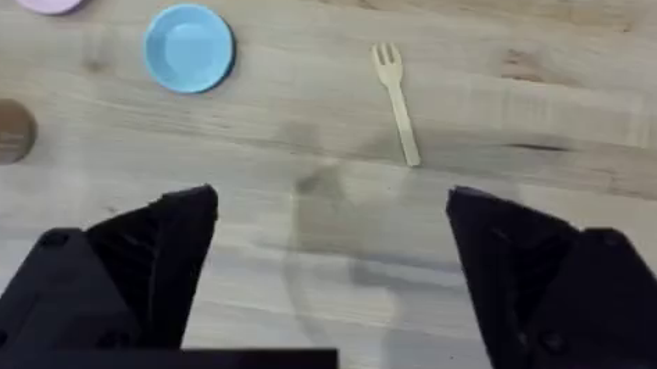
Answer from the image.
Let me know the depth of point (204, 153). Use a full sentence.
The distance between the lens and point (204, 153) is 18.1 inches.
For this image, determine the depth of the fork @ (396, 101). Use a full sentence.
The estimated depth of the fork @ (396, 101) from the camera is 17.9 inches.
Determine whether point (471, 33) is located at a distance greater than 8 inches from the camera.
Yes
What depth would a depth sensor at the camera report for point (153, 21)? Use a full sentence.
Point (153, 21) appears at a camera distance of 17.4 inches.
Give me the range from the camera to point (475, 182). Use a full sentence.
The image puts point (475, 182) at a depth of 18.2 inches.
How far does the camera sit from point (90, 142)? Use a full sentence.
In camera coordinates, point (90, 142) has a depth of 18.1 inches.
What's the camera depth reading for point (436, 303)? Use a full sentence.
In camera coordinates, point (436, 303) has a depth of 18.4 inches.
